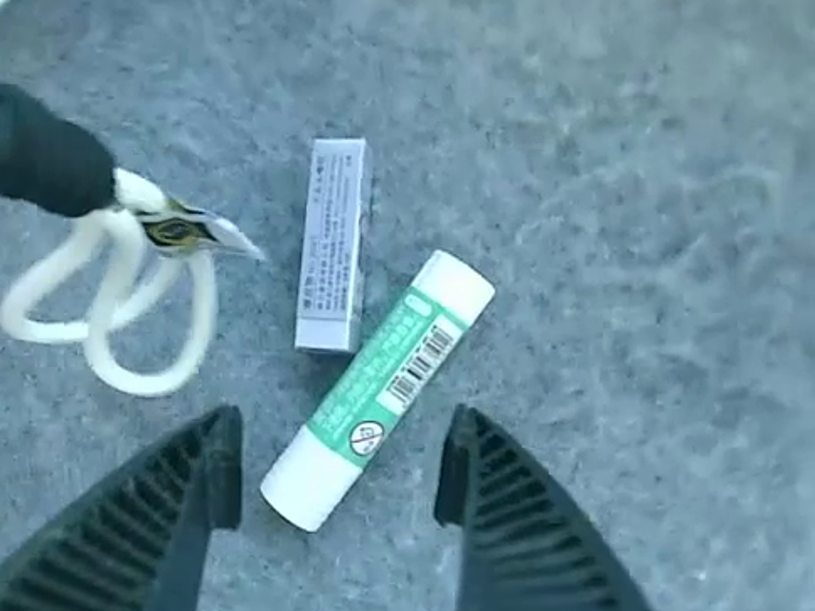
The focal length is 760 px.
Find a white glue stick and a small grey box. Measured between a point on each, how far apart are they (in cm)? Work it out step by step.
White glue stick: pixel (378, 389), depth ≈ 20.2 cm
Small grey box: pixel (332, 243), depth ≈ 21.2 cm
Offset in the image plane ≈ 4.1 cm
Depth offset = 21.2 - 20.2 = 1.0 cm
Total distance = √(offset in the image plane² + depth offset²) = √(4.1² + 1.0²) = 4.2 cm
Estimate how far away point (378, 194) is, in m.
0.228
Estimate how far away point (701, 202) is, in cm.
20.5
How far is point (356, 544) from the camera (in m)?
0.211
